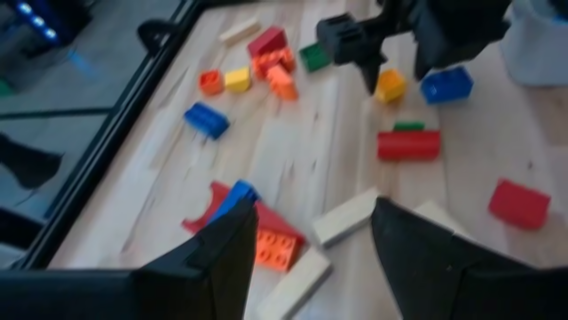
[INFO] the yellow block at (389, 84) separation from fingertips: 30 centimetres
